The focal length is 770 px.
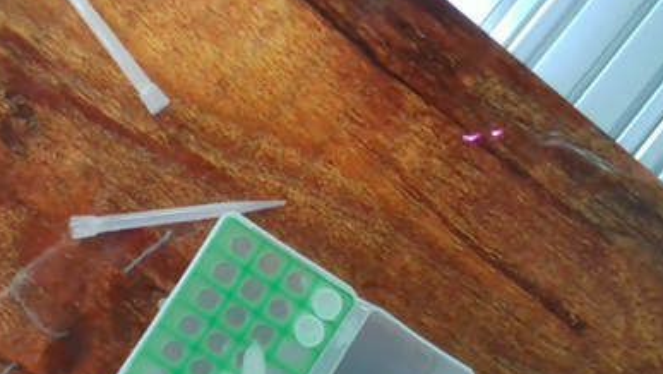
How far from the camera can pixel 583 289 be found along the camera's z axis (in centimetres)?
57.6

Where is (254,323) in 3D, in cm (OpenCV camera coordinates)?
(-4.1, 7.3, 40.9)

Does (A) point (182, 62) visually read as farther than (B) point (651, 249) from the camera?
No

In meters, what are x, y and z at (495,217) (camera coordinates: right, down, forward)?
(0.117, 0.022, 0.568)

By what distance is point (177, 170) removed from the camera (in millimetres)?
539

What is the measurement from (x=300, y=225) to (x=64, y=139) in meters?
0.18

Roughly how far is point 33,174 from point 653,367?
1.524ft

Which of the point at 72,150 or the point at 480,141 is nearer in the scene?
the point at 72,150

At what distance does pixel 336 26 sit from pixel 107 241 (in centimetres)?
22.2

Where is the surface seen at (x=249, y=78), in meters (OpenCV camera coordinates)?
(-0.058, -0.077, 0.547)

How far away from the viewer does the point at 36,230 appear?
1.724ft

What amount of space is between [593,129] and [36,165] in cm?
39.7

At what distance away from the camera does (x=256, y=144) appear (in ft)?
1.79

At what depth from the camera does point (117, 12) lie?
53.5 centimetres

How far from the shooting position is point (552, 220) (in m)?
0.57

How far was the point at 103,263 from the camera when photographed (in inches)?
20.91

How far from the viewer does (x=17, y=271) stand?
0.52 metres

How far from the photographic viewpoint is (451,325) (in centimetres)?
56.3

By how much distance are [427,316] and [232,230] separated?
204 millimetres

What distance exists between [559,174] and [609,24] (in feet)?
0.37
